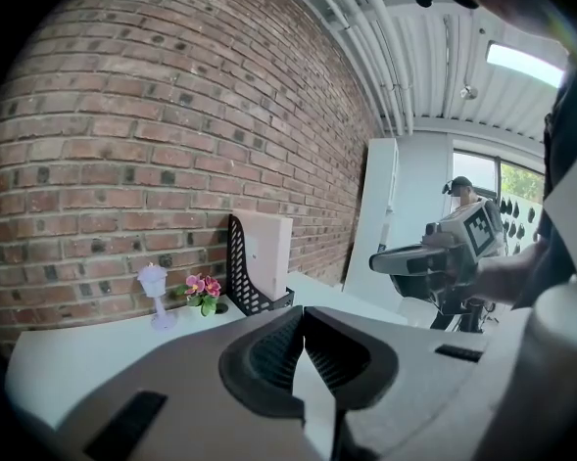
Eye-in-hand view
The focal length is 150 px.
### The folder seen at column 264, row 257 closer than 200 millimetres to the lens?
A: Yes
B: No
B

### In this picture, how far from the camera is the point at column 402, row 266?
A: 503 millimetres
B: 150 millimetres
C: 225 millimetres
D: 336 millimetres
B

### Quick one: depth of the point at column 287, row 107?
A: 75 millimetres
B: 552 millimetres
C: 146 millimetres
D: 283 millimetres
B

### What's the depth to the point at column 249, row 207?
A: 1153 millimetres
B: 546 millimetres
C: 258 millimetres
B

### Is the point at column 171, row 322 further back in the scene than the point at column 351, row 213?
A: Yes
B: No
B

